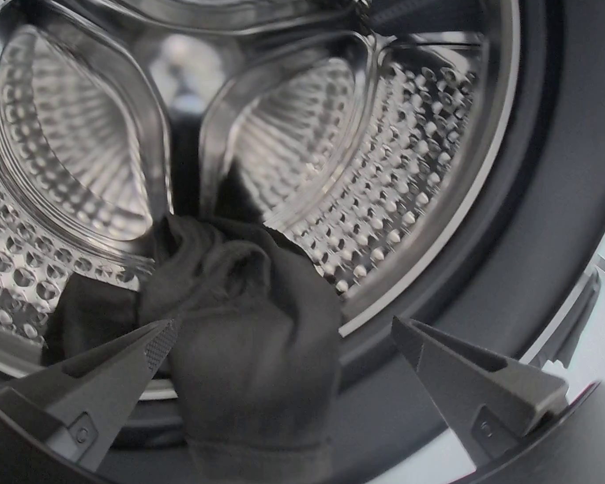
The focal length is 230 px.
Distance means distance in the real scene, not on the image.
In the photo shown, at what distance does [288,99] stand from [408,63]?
0.482 feet

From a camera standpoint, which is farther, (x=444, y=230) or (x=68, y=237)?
(x=68, y=237)

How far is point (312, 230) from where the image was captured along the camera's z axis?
11.69 inches

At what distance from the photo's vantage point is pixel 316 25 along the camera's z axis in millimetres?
178

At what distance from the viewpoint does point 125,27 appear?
4.32 inches

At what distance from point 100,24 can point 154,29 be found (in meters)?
0.06

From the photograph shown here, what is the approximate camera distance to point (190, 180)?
23.3cm

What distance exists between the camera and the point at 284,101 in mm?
234

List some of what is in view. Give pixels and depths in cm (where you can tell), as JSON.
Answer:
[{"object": "rubber seal", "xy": [560, 159]}, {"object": "dark garment", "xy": [252, 345]}, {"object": "drum", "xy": [191, 44], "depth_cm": 14.5}]

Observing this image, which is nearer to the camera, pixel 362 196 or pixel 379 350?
pixel 379 350

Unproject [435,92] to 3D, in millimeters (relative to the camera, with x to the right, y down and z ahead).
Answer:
(140, -145, 186)

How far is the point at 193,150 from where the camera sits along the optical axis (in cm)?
21.3

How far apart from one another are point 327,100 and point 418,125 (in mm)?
118

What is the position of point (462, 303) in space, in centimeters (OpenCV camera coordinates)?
(8.6, 3.6, 11.2)

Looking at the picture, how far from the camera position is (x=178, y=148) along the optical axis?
0.20 metres

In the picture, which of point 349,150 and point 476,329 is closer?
point 476,329

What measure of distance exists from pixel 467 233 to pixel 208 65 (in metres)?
0.25

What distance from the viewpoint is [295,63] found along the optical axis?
20.3cm
